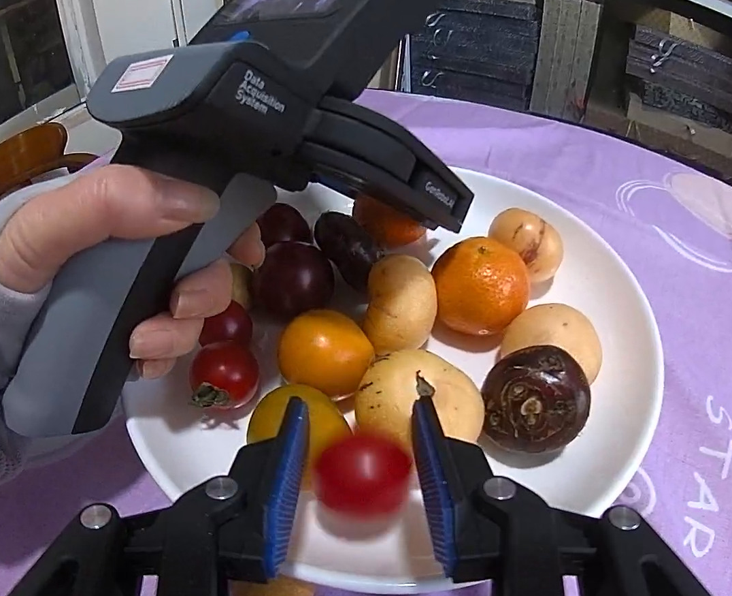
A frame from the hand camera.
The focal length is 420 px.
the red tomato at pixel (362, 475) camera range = 11.1 cm
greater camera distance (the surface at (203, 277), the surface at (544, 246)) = The surface at (544, 246)
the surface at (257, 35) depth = 11.2 cm
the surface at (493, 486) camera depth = 7.7 cm
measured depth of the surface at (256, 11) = 12.0 cm
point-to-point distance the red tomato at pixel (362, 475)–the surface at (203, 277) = 8.1 cm
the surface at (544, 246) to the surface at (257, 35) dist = 16.2 cm
